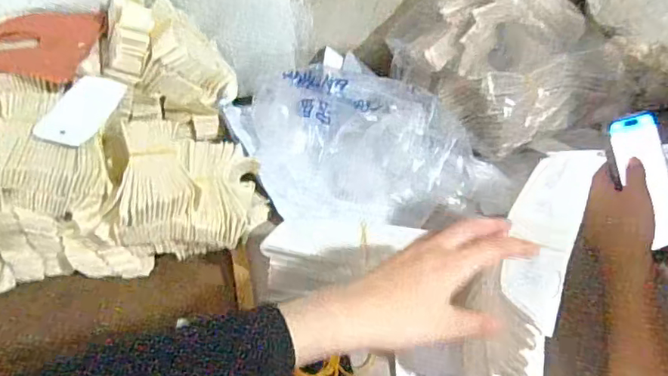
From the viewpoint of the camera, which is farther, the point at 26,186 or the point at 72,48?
the point at 72,48

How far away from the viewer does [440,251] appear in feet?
1.252

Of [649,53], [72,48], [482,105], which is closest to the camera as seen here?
[72,48]

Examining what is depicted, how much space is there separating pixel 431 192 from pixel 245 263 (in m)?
0.232

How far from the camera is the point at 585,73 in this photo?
0.698 m

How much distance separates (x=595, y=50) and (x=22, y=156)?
68.2 centimetres

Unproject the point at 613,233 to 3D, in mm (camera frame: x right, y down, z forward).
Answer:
(286, 47, 560)

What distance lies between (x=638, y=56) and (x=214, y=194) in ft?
1.930

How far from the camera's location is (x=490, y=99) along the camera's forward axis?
654 mm

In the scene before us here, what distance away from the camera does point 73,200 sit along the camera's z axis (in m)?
0.530

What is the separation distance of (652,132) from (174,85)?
0.531 metres

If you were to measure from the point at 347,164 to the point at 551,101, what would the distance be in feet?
0.883

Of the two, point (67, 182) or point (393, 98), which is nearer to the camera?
point (67, 182)

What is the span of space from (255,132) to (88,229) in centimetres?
23.0

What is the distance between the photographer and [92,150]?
1.720 feet

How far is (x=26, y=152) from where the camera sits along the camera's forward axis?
0.504 meters

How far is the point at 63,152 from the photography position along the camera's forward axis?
0.516 m

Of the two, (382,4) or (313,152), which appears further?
(382,4)

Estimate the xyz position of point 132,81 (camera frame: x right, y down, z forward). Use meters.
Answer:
(-0.225, -0.119, 0.611)

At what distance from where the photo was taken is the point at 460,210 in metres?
0.651

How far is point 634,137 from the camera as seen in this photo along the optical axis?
580 millimetres

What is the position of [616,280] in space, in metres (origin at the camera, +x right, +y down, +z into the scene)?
(0.279, 0.091, 0.541)

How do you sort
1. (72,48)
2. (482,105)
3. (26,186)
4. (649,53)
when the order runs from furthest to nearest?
(649,53)
(482,105)
(72,48)
(26,186)
